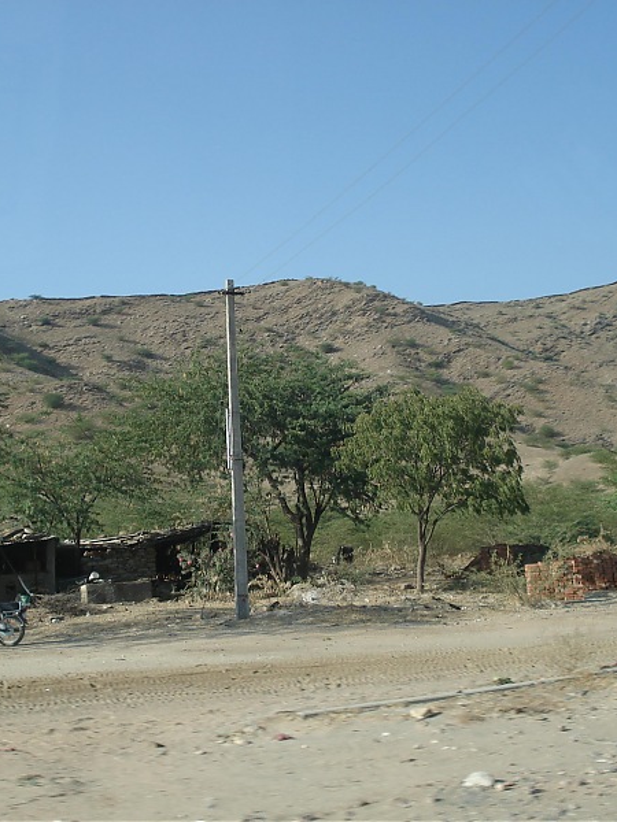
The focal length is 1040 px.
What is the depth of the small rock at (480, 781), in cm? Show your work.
Opposite edges: (463, 780), (495, 781)
Real size ≈ 24.8 cm
Size in pixels = √((495 − 463)² + (781 − 780)²) = 32 px
Distance from the camera = focal length × real size / size in pixels = 1040 × 24.8 / 32 = 806.0 cm
